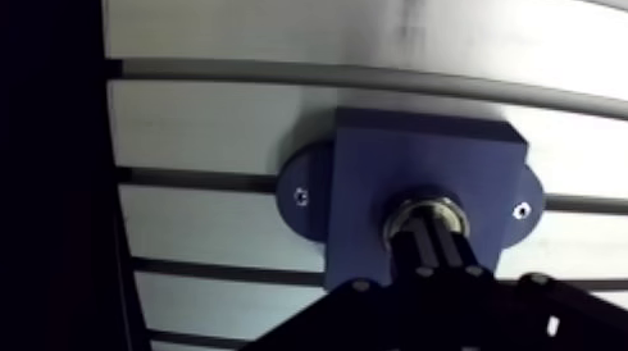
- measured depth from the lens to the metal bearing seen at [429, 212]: 0.18 metres.
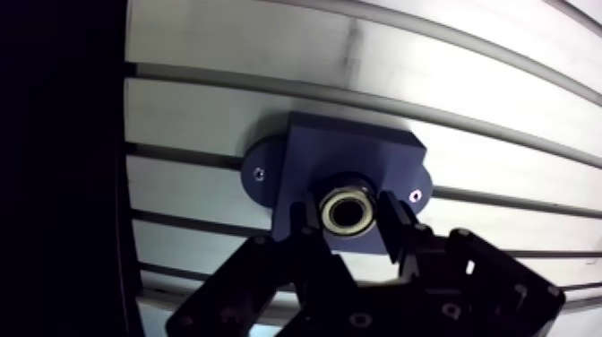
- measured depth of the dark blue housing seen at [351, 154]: 0.18 metres.
